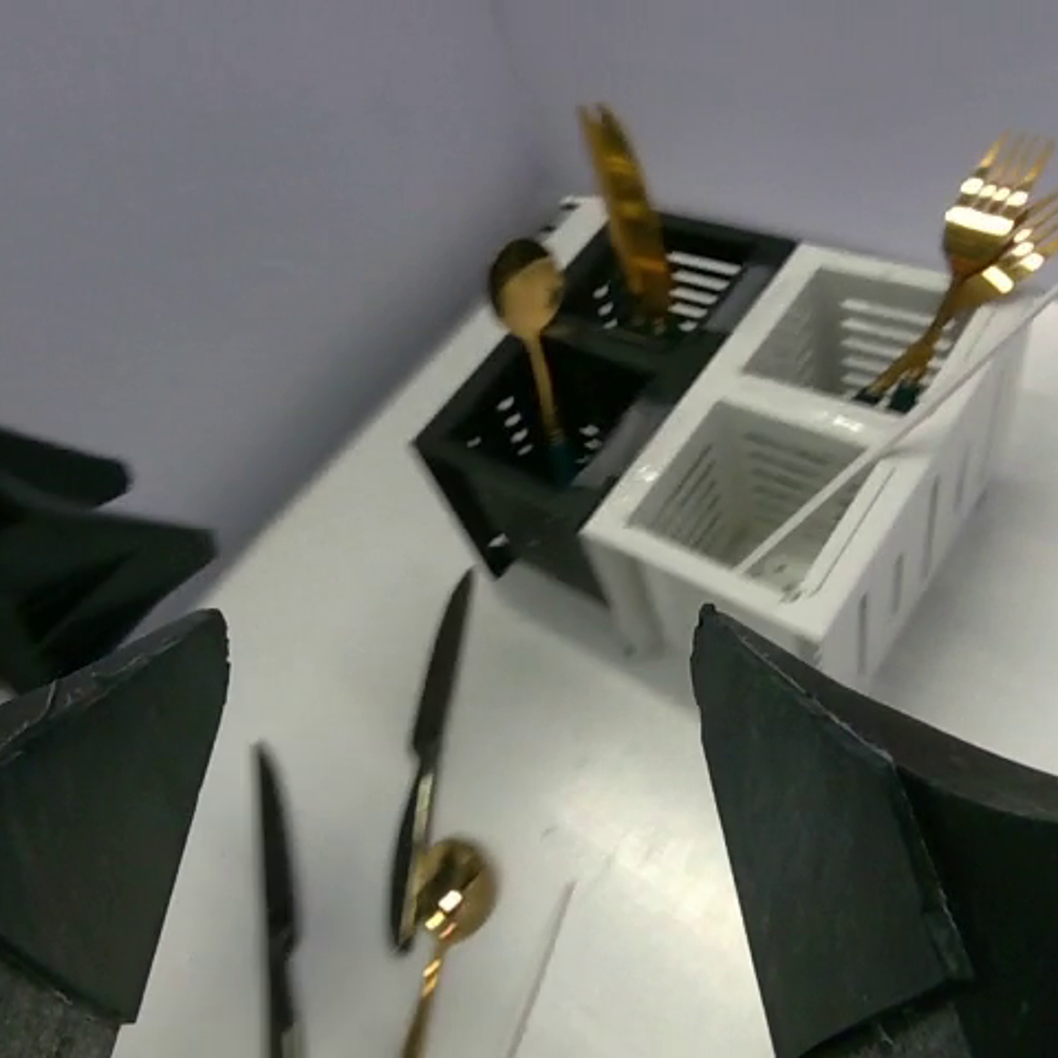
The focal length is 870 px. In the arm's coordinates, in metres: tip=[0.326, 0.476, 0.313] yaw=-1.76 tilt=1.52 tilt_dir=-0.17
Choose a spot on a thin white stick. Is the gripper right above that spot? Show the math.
Thin white stick: pixel (946, 391)
Spot straight below the gripper: (711, 956)
Error right in the image ≈ 0.137 m
Error up in the image ≈ 0.174 m
Image right, in the arm's axes = (cos(yaw), sin(yaw)) = (cos(-1.76), sin(-1.76)) = (-0.188, -0.982)
Image up, in the arm's axes = (-sin(yaw), cos(yaw)) = (0.982, -0.188)
Move = error right × image right + error up × image up = 0.137 × (-0.188, -0.982) + 0.174 × (0.982, -0.188) = (0.145, -0.167) m
Target = tip + move = (0.326, 0.476) + (0.145, -0.167) = (0.471, 0.309) m
Length of the move = √(0.145² + (-0.167)²) = 0.221 m
Lined up (within 0.02 m)? 0.221 ≥ 0.02, so no
